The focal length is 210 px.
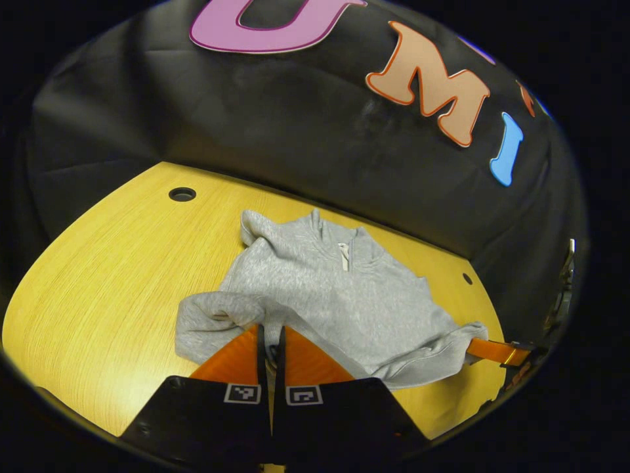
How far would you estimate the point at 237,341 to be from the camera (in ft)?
0.35

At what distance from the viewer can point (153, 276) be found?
0.18 m

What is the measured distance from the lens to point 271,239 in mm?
246

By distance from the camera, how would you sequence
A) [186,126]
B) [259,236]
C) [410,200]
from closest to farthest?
[259,236]
[186,126]
[410,200]

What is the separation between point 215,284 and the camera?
0.22m

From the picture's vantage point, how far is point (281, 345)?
0.11 metres

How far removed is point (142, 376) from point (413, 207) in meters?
0.61

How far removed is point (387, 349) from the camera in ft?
0.76

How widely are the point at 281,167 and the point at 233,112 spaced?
0.545ft

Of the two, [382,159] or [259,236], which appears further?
[382,159]

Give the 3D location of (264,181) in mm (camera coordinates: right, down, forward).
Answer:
(-109, -140, 443)

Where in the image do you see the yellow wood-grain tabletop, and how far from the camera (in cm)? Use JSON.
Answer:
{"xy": [105, 276], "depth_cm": 14.5}

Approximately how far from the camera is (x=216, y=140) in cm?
36.1

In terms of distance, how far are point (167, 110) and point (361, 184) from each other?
1.545 feet

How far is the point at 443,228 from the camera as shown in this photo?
1.781 ft

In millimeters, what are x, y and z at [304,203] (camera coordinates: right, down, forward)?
(-22, -85, 470)

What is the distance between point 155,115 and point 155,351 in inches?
19.56

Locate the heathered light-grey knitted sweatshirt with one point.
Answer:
(328, 295)

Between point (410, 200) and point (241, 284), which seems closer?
point (241, 284)
